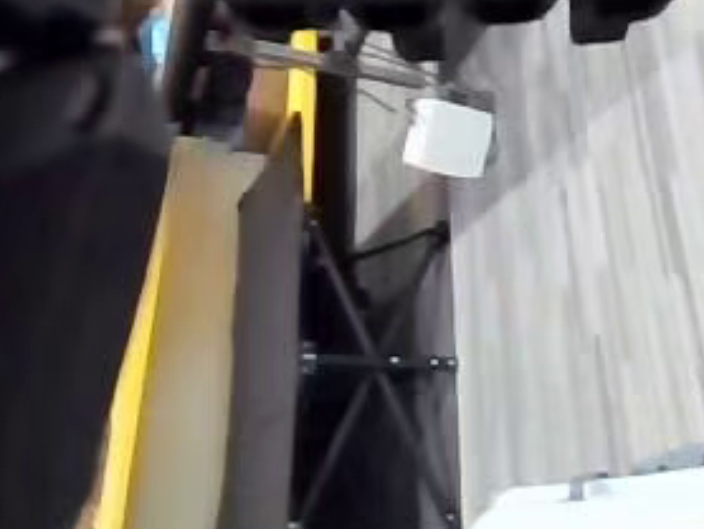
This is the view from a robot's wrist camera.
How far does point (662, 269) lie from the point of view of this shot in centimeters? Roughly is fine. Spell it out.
one hundred eight centimetres
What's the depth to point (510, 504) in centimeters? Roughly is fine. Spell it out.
thirty-eight centimetres
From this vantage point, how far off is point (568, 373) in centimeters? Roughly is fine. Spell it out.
one hundred twenty-six centimetres
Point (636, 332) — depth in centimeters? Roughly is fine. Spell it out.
one hundred twelve centimetres
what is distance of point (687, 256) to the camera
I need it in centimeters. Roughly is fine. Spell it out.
one hundred four centimetres
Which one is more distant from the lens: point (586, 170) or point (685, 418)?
point (586, 170)
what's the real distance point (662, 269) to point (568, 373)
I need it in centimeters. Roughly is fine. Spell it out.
twenty-six centimetres
